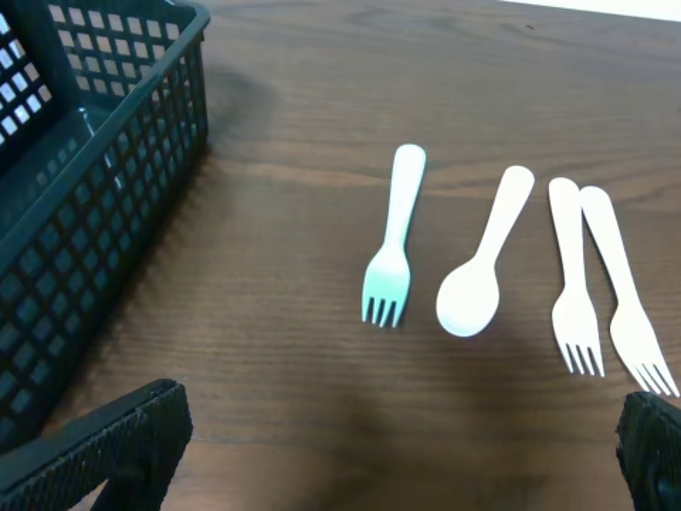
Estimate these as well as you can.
> Is a small leftward camera yaw a good way to centre the black basket near x=53, y=91?
yes
> If you covered the left half of this photo with your hand, would most of the black basket near x=53, y=91 still be visible?
no
